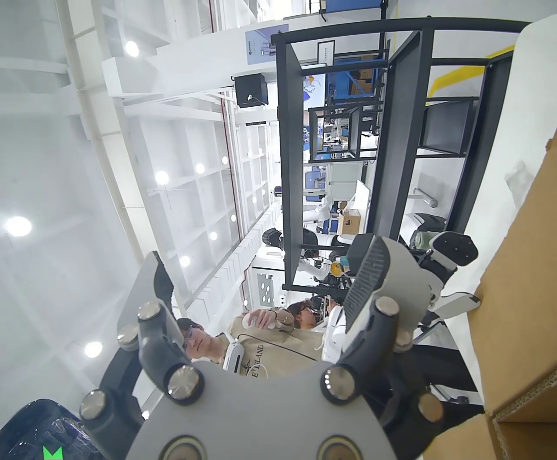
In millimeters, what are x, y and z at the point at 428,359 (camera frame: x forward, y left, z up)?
(769, -575, -488)

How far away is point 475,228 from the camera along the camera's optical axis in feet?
1.383

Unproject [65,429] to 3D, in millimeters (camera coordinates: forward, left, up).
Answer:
(342, 397, -371)

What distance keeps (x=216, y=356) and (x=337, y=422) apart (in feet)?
3.687

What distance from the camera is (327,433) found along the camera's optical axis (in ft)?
0.174

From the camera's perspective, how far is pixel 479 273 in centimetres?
40.3

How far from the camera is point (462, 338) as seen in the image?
0.422m

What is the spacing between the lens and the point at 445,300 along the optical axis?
27.0 centimetres

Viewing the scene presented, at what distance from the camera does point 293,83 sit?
2.029ft

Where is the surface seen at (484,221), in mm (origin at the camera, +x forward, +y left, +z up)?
(397, -413, 18)

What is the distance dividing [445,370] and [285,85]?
1.090m

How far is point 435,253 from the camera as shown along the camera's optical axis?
0.309m

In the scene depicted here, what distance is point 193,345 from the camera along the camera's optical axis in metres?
0.980

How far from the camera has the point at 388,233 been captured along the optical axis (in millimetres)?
648

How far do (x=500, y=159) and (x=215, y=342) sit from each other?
1.193 m

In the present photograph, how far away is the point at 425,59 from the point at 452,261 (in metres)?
0.468

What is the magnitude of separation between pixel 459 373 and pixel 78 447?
109.1cm
